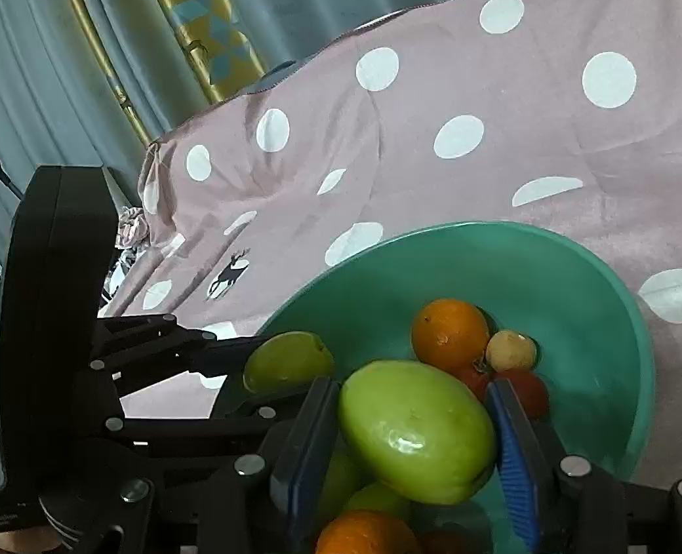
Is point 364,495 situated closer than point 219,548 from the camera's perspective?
No

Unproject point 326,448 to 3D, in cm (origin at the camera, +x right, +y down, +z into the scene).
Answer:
(-0.5, 4.4, 9.7)

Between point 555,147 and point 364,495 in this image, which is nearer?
point 364,495

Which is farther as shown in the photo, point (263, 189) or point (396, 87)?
point (263, 189)

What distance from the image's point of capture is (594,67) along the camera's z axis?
13.59 inches

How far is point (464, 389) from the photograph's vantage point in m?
0.10

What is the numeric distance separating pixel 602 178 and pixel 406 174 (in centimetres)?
23.9

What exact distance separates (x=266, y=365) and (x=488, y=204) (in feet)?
0.87

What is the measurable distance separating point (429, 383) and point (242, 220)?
632 millimetres

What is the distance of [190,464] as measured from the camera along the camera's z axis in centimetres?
11.4

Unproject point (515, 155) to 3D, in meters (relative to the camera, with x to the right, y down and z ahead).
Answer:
(0.186, -0.136, 0.395)

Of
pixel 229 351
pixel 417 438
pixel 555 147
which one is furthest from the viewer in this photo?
pixel 555 147

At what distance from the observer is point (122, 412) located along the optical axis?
128 mm

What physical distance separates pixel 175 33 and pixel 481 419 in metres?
1.27

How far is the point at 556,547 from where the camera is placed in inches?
2.18

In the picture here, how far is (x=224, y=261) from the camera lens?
1.904 feet

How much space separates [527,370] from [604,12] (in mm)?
435

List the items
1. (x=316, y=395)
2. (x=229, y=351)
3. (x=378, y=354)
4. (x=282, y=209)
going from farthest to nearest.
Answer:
(x=282, y=209) → (x=378, y=354) → (x=229, y=351) → (x=316, y=395)

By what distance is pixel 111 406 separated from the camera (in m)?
0.13

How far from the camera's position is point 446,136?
0.48 metres

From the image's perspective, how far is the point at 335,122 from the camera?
0.59 metres

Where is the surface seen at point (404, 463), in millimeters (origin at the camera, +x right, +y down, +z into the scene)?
(14, 45, 88)

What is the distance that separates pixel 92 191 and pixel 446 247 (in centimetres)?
18.7
